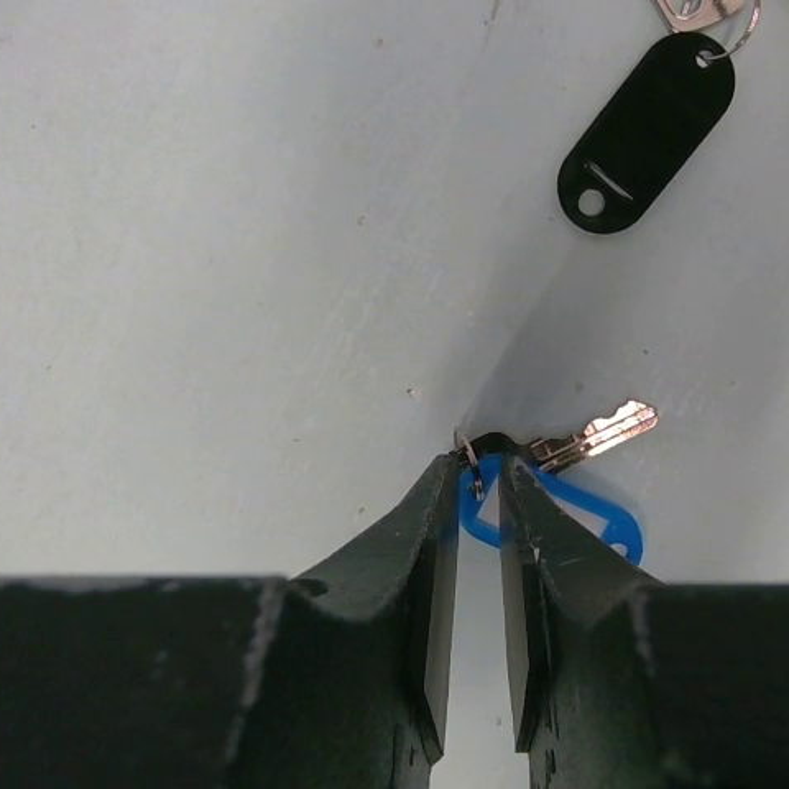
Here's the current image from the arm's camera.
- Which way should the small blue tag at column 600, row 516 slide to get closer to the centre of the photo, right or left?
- left
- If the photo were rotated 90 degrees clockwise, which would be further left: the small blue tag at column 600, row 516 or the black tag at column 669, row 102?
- the small blue tag
